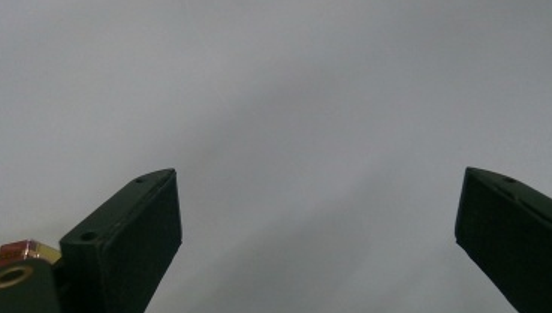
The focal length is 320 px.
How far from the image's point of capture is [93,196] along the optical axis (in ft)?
0.503

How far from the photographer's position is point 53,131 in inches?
6.95

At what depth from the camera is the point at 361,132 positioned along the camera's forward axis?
0.160m

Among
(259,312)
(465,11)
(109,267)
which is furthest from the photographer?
(465,11)

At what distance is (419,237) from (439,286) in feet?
0.065

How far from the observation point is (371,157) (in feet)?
0.499

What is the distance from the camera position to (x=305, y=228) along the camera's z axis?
0.137m

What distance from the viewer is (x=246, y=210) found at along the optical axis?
144 millimetres

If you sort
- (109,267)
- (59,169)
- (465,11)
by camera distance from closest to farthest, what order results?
(109,267), (59,169), (465,11)

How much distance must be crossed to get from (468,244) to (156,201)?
86 millimetres

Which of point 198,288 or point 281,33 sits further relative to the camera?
point 281,33

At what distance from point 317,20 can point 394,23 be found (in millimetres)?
47

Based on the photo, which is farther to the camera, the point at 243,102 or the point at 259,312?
the point at 243,102

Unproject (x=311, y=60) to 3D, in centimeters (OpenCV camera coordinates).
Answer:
(2.1, -5.5, 18.8)

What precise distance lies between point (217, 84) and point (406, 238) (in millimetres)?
126

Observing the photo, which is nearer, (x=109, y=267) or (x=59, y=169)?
(x=109, y=267)

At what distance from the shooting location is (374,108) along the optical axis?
0.167 metres

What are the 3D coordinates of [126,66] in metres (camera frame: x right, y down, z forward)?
(-0.090, -0.054, 0.198)

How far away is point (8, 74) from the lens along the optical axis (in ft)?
0.667

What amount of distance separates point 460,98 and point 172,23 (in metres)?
0.180

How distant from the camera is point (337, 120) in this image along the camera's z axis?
0.540 ft

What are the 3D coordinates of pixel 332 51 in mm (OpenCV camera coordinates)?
(33, -61, 190)

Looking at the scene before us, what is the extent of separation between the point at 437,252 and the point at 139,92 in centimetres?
17.1
